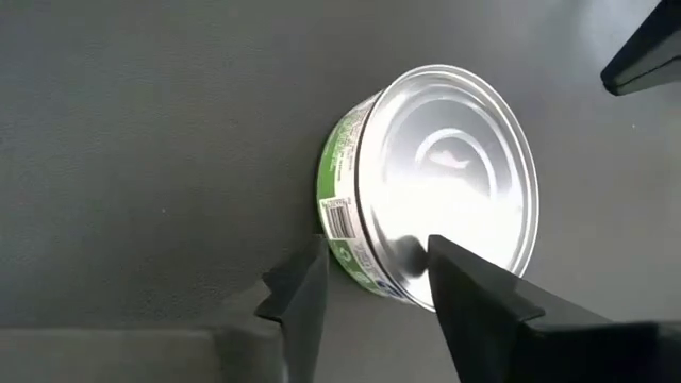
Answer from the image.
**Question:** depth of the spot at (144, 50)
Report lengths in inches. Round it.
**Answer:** ~4 in

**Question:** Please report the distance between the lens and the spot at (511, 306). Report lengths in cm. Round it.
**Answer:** ~6 cm

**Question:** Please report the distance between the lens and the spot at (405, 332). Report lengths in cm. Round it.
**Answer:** ~14 cm

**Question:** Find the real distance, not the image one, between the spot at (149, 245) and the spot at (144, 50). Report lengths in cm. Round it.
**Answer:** ~6 cm

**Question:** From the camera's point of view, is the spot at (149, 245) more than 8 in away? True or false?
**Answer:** false

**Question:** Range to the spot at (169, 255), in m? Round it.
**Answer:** ~0.10 m

